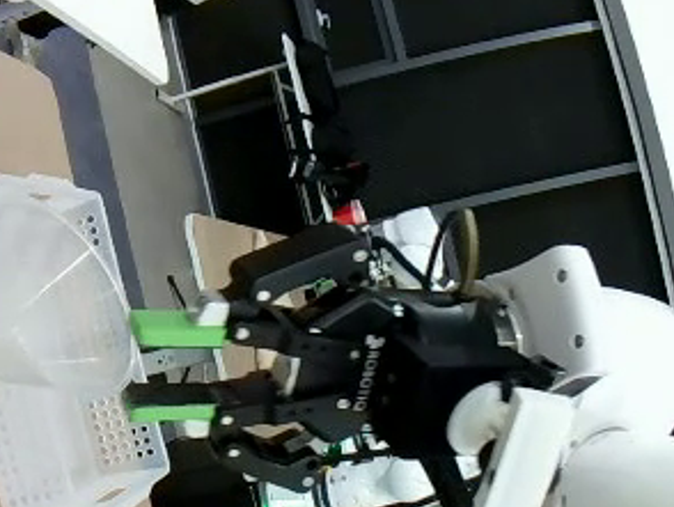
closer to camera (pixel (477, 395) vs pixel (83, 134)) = pixel (477, 395)
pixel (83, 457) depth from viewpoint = 77cm
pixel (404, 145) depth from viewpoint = 464cm
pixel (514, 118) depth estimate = 455cm
